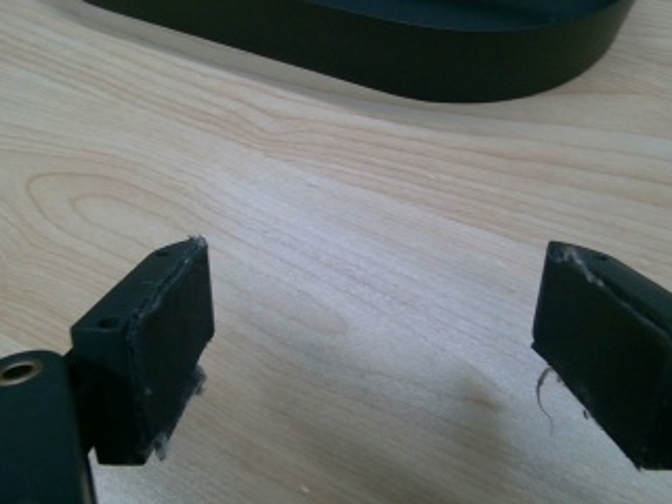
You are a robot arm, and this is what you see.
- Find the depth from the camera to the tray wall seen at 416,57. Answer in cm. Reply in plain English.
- The estimated depth of the tray wall seen at 416,57 from the camera is 16.0 centimetres.
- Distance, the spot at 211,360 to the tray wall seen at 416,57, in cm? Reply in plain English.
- Taking depth into account, the spot at 211,360 and the tray wall seen at 416,57 are 12.1 centimetres apart.
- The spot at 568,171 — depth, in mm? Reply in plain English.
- From the lens, the spot at 568,171 is about 154 millimetres away.
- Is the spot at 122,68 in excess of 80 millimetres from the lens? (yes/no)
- yes
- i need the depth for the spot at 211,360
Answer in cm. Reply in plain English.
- The range from the camera to the spot at 211,360 is 12.4 centimetres.
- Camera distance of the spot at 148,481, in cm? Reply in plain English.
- From where the picture was taken, the spot at 148,481 is about 10.9 centimetres away.
